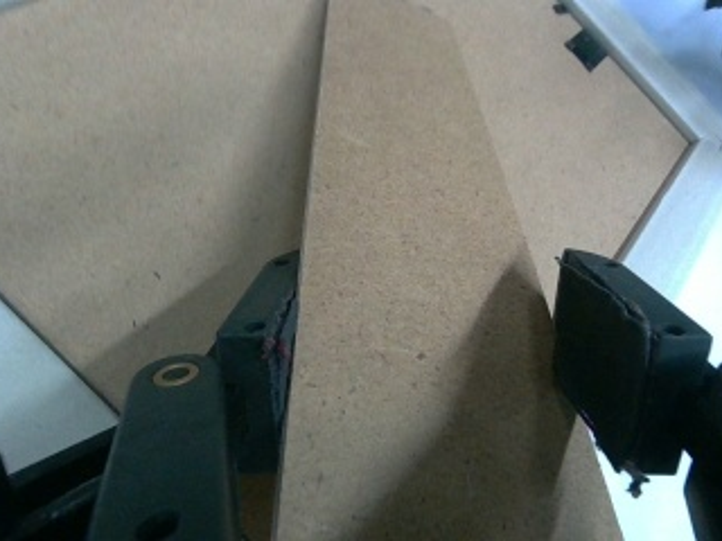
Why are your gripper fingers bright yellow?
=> My gripper fingers aren't yellow; they're black.
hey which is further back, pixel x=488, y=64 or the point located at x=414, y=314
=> pixel x=488, y=64
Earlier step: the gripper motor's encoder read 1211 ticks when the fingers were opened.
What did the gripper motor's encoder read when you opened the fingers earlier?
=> 1211 ticks
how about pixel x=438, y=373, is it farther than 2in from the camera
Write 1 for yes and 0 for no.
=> 1
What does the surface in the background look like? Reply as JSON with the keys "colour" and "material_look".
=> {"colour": "light brown", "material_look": "fibreboard"}
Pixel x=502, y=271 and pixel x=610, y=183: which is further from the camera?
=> pixel x=610, y=183
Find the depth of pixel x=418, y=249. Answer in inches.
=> 3.6in
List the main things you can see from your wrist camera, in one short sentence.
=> I can see my black gripper fingers, a long brown board between them, a brown panel behind it and pale metal-looking frame edges.
